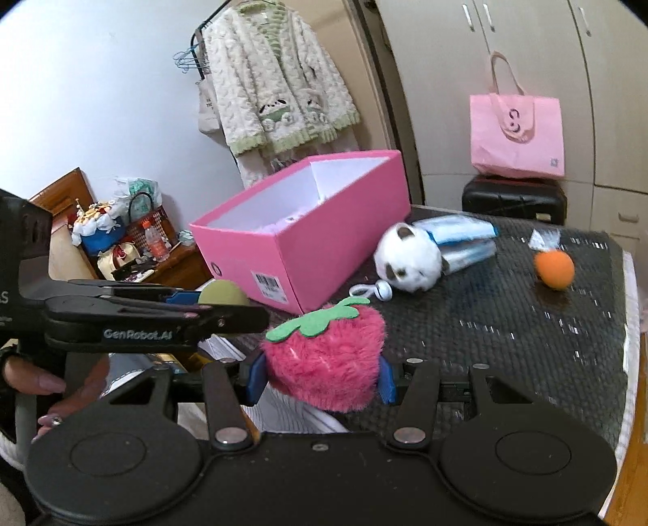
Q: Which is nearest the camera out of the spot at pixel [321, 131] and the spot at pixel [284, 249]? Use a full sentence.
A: Of the two, the spot at pixel [321, 131] and the spot at pixel [284, 249], the one nearest the camera is the spot at pixel [284, 249].
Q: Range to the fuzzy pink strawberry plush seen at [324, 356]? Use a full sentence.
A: In this image, the depth of the fuzzy pink strawberry plush seen at [324, 356] is roughly 11.7 centimetres.
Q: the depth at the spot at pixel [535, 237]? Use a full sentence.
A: The distance from the camera to the spot at pixel [535, 237] comes out to 32.5 centimetres.
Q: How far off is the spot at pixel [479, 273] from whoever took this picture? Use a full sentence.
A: From the lens, the spot at pixel [479, 273] is about 31.7 centimetres away.
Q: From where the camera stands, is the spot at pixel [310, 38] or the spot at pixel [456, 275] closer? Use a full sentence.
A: Between the spot at pixel [310, 38] and the spot at pixel [456, 275], the one closer to the camera is the spot at pixel [456, 275].
